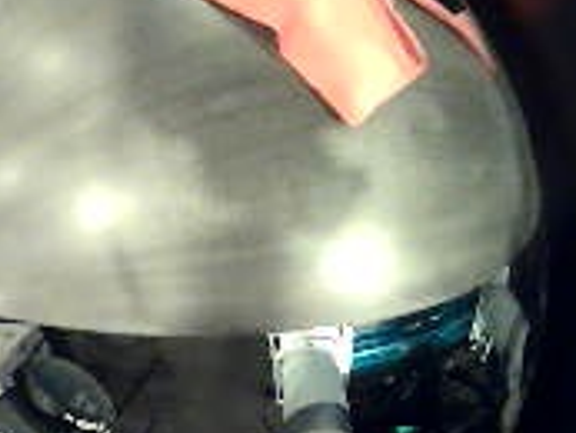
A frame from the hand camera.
I wonder if the surface at (307,404) is further away from the camera than the surface at (94,188). -> Yep.
depth check: the surface at (148,361) vs the surface at (104,191), which is farther -> the surface at (148,361)
Tell me the distance between the camera and the surface at (28,114). A rough figure will do. -> 179 mm.
Along the viewing direction, how far away is the surface at (321,264)? A rough figure will do. -> Roughly 288 mm.
